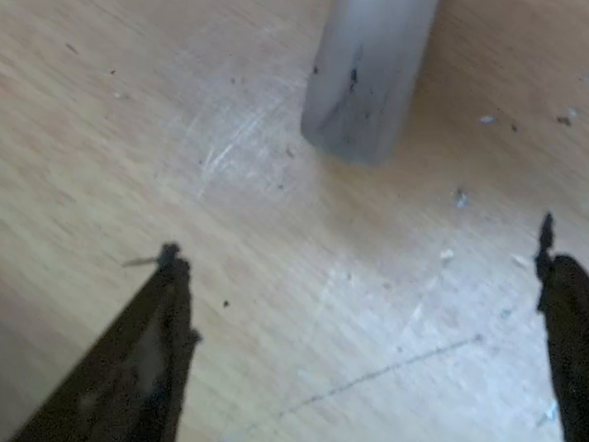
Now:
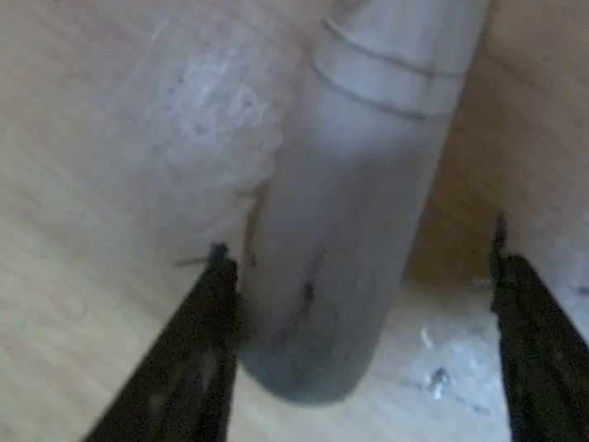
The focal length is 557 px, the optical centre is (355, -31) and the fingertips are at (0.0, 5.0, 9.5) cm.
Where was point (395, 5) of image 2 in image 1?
out of view
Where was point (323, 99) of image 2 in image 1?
out of view
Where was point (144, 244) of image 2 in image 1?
[242, 105]
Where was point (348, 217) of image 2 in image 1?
[379, 25]
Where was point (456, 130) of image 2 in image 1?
out of view
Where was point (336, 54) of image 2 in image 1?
out of view
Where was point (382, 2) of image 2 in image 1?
out of view
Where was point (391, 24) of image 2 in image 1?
out of view
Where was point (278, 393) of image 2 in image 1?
[332, 151]
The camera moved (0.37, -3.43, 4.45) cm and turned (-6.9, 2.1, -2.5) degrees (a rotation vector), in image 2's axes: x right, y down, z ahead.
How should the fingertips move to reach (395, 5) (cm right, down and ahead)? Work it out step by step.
Match in image 1: out of view, so can't triangulate
Depth ≈ 8.0 cm
Right of the camera = (x - centre x) × depth / focal length = (395 - 355) × 8.0 / 557 = 0.6 cm
Down from the camera = (y - centre y) × depth / focal length = (5 - (-31)) × 8.0 / 557 = 0.5 cm
Offset = (right, down, depth) - fingertips = (0.6, 0.5, 8.0) - (0.0, 5.0, 9.5) = (0.6, -4.5, -1.5) cm
Between the fingers? no
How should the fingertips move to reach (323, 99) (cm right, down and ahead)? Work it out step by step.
Match in image 1: out of view, so can't triangulate
Depth ≈ 8.4 cm
Right of the camera ≈ -0.5 cm
Down from the camera ≈ 1.8 cm
Offset = (right, down, depth) - fingertips = (-0.5, 1.8, 8.4) - (0.0, 5.0, 9.5) = (-0.5, -3.2, -1.1) cm
Between the fingers? no
